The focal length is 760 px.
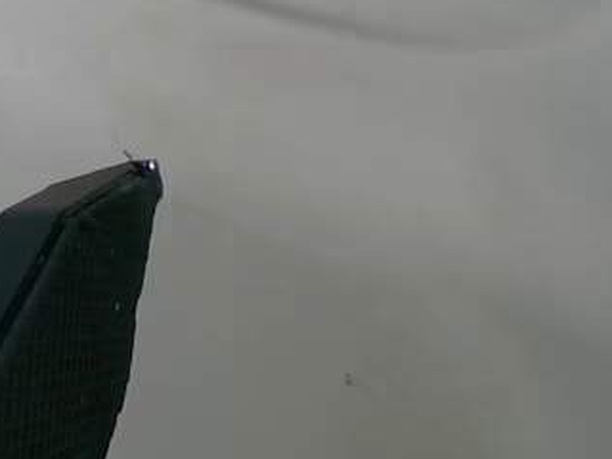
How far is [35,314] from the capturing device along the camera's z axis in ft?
0.22

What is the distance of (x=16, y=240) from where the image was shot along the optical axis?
0.07 m

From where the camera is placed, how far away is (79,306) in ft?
0.25

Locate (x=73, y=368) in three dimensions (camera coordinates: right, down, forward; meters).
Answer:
(-0.022, 0.013, 0.076)

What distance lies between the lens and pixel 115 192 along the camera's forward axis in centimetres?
8.9

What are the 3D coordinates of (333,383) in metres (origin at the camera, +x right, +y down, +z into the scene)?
(0.006, 0.030, 0.153)

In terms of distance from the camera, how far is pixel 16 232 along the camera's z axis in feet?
0.25

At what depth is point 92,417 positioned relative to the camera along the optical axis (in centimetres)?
8.1

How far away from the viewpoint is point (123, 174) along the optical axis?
0.09 metres

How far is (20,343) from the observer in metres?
0.07

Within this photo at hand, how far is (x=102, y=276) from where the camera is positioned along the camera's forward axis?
83 millimetres
